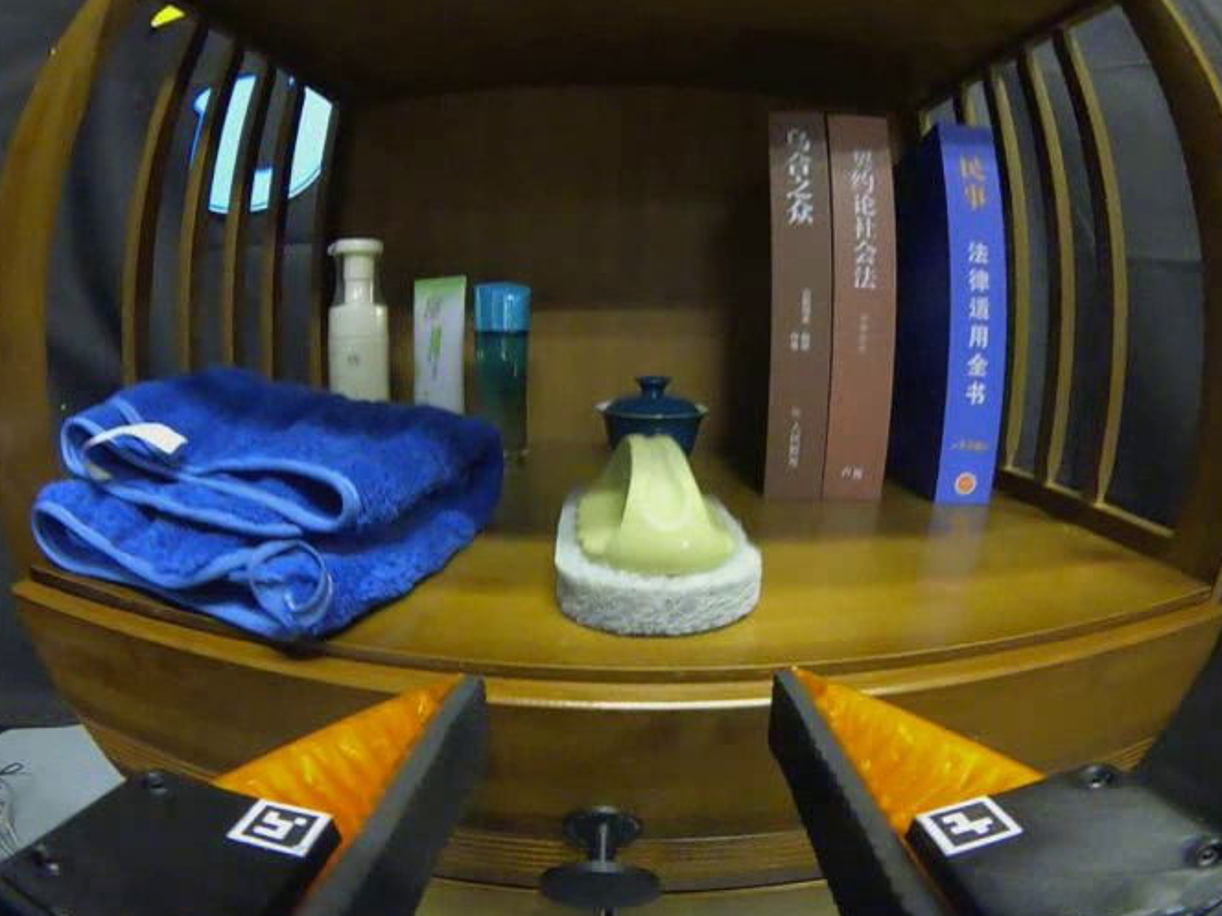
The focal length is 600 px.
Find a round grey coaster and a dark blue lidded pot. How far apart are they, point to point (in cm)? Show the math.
Round grey coaster: pixel (658, 596), depth ≈ 18.1 cm
Dark blue lidded pot: pixel (653, 411), depth ≈ 38.5 cm
Difference across the image ≈ 7.8 cm
Depth difference = 38.5 − 18.1 = 20.4 cm
Straight-line distance = √(difference across the image² + depth difference²) = √(7.8² + 20.4²) = 21.8 cm
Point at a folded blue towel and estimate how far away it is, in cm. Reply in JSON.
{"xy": [271, 494], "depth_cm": 18.4}
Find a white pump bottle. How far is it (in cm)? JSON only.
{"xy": [358, 319], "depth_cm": 37.8}
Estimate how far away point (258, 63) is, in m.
0.28
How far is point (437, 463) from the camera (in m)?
0.24
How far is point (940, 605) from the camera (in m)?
0.20
